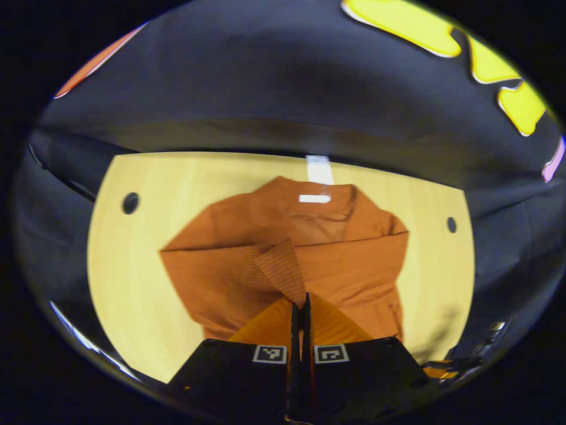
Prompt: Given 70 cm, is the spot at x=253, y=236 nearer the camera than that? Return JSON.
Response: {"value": true}

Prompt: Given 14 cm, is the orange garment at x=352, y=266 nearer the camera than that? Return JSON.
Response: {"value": false}

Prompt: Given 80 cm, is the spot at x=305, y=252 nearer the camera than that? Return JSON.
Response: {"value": true}

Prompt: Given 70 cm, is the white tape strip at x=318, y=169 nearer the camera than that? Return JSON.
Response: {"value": true}

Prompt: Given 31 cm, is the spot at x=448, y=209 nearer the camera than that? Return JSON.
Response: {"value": false}

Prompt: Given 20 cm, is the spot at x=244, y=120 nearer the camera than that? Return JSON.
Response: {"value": false}

